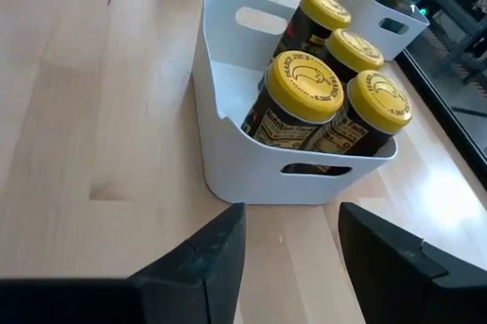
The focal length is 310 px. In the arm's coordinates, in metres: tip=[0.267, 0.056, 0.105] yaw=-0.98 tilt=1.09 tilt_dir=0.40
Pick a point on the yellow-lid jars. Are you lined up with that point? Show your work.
Yellow-lid jars: pixel (324, 79)
Going straight down, the gripper lands at: (217, 309)
Offset right in the picture ≈ 0.028 m
Offset up in the picture ≈ 0.106 m
Picture right, in the arm's axes = (cos(yaw), sin(yaw)) = (cos(-0.98), sin(-0.98)) = (0.557, -0.830)
Picture up, in the arm's axes = (-sin(yaw), cos(yaw)) = (0.830, 0.557)
Move = offset right × picture right + offset up × picture up = 0.028 × (0.557, -0.830) + 0.106 × (0.830, 0.557) = (0.104, 0.036) m
Goal = tip + move = (0.267, 0.056) + (0.104, 0.036) = (0.371, 0.092) m
Distance to move = √(0.104² + 0.036²) = 0.110 m
Lined up (within 0.02 m)? 0.110 ≥ 0.02, so no
